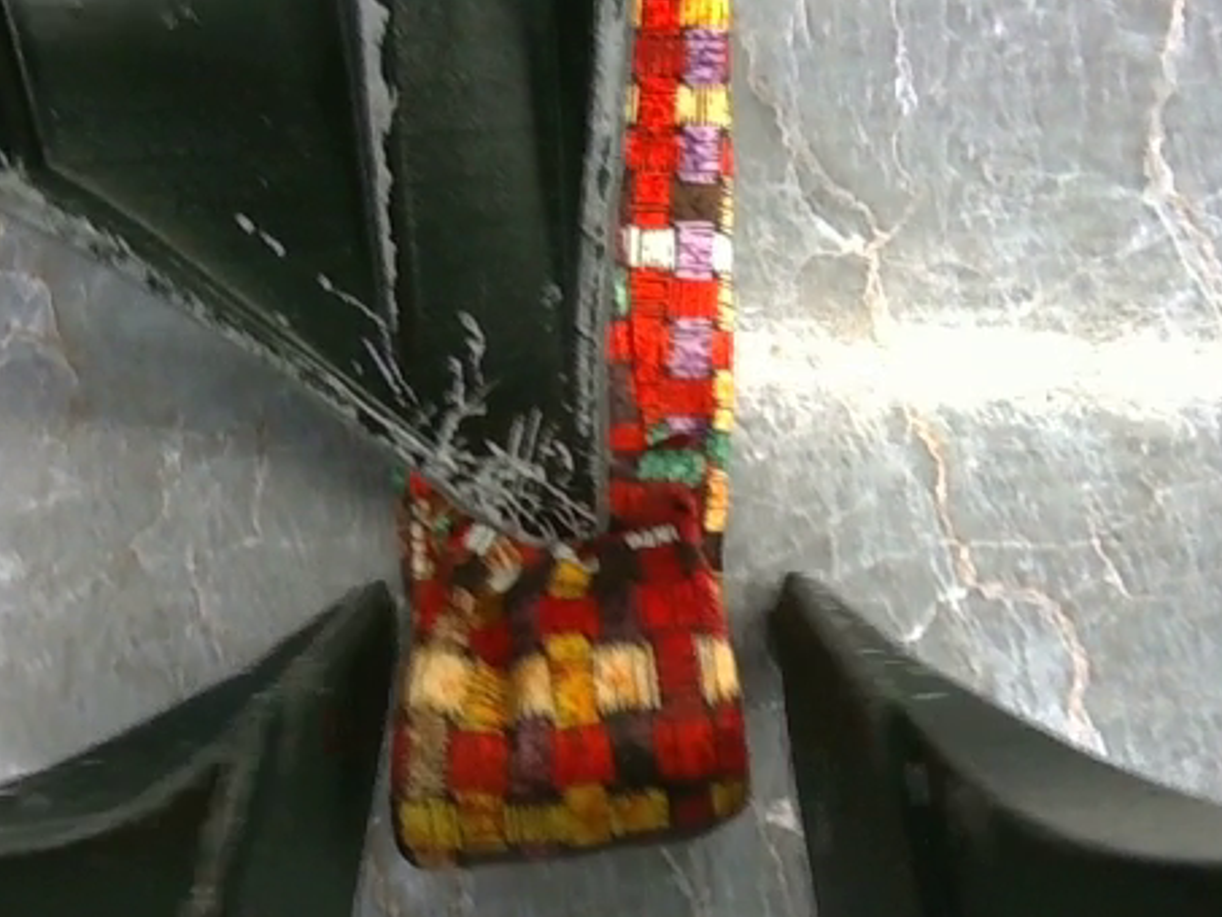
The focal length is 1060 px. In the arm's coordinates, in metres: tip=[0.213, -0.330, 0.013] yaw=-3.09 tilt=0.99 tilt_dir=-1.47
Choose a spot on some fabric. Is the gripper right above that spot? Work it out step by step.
Fabric: at (567, 694)
Spot straight below the gripper: (586, 608)
Gap right in the image ≈ 0.002 m
Gap up in the image ≈ -0.008 m
Image right, in the arm's axes = (cos(yaw), sin(yaw)) = (cos(-3.09), sin(-3.09)) = (-0.999, -0.052)
Image up, in the arm's axes = (-sin(yaw), cos(yaw)) = (0.052, -0.999)
Move = gap right × image right + gap up × image up = 0.002 × (-0.999, -0.052) + (-0.008) × (0.052, -0.999) = (-0.002, 0.008) m
New position = tip + move = (0.213, -0.330) + (-0.002, 0.008) = (0.211, -0.322) m
Distance to move = √((-0.002)² + 0.008²) = 0.008 m
Lined up (within 0.02 m)? 0.008 < 0.02, so yes
